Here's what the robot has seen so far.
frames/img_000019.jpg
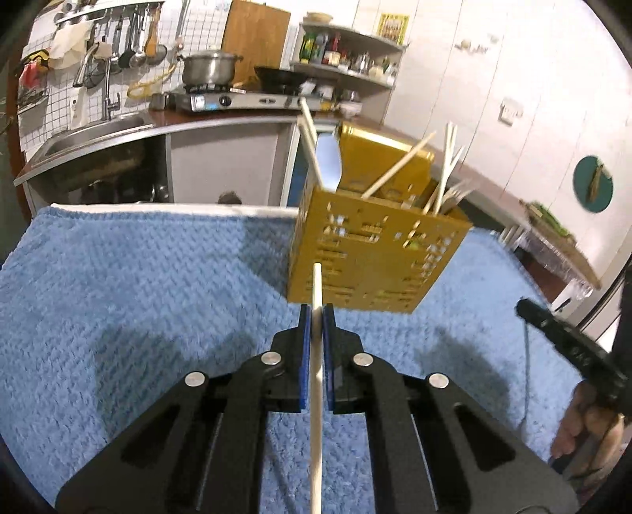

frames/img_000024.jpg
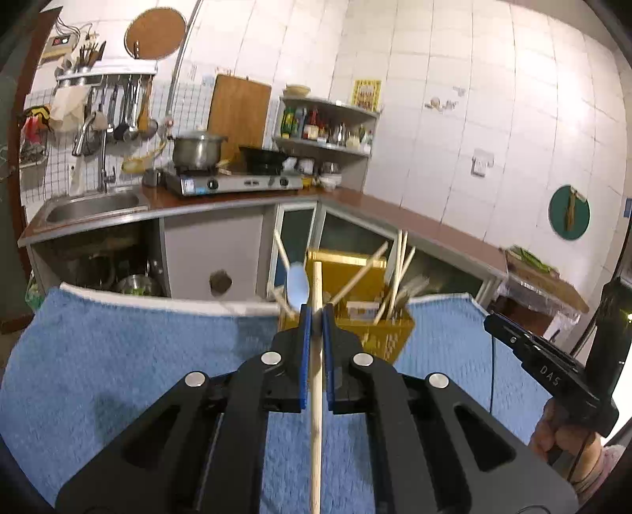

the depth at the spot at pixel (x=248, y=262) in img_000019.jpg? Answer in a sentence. The spot at pixel (x=248, y=262) in img_000019.jpg sits 10.7 inches from the camera.
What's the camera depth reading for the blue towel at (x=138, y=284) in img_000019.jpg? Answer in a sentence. Relative to the camera, the blue towel at (x=138, y=284) in img_000019.jpg sits at a depth of 8.1 inches.
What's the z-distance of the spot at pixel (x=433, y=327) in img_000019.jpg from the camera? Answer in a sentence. From where the picture was taken, the spot at pixel (x=433, y=327) in img_000019.jpg is about 10.2 inches away.
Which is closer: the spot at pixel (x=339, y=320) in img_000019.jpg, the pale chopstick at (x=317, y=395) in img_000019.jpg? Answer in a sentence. When the spot at pixel (x=339, y=320) in img_000019.jpg and the pale chopstick at (x=317, y=395) in img_000019.jpg are compared by distance to the camera, the closer is the pale chopstick at (x=317, y=395) in img_000019.jpg.
